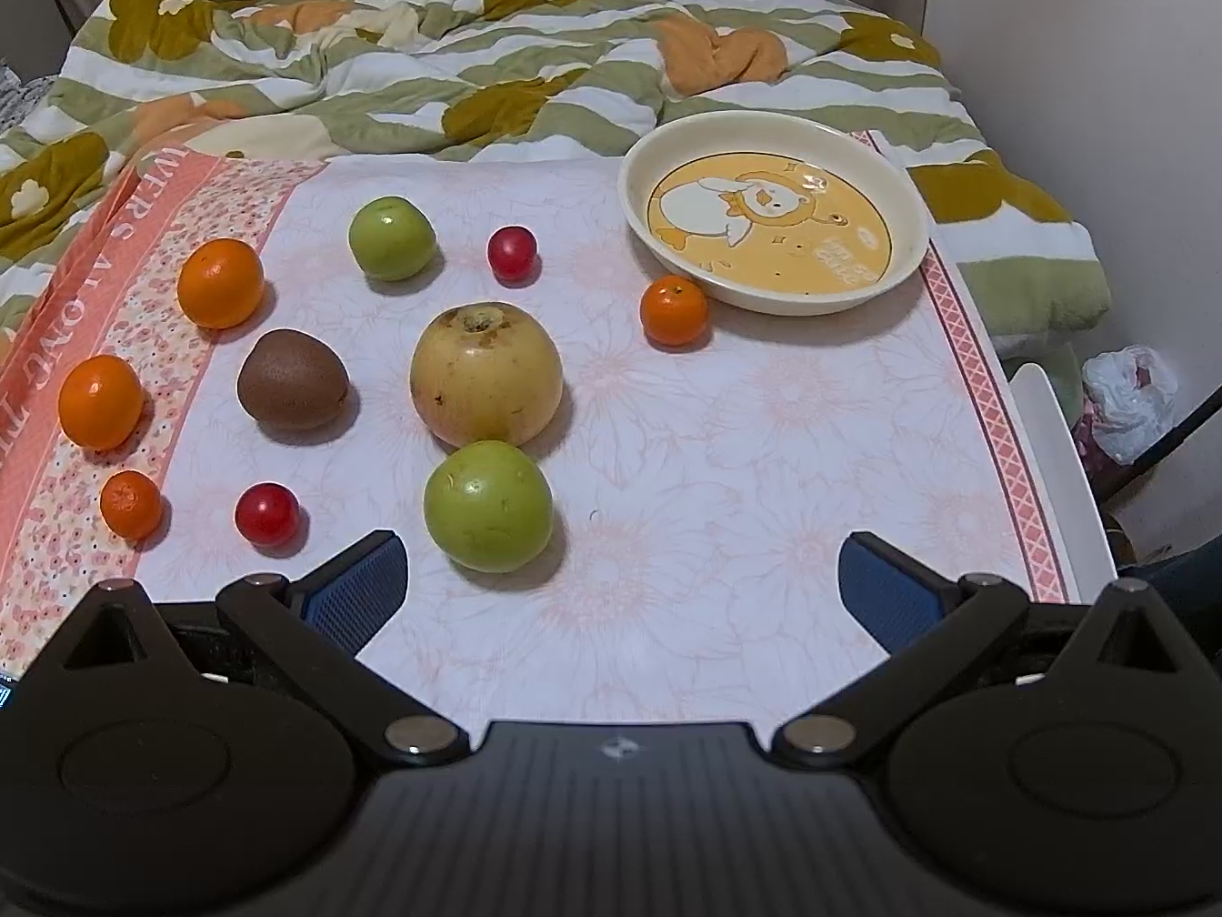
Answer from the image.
**Question:** Tell me if the large green apple @ (489,505) is wider than 3 centimeters.
**Answer:** Yep.

**Question:** Need depth of the large green apple @ (489,505) from the camera.
**Answer:** 26.2 centimeters.

**Question:** what's the real distance the large green apple @ (489,505) to the bowl @ (782,213)
**Answer:** 28.8 centimeters.

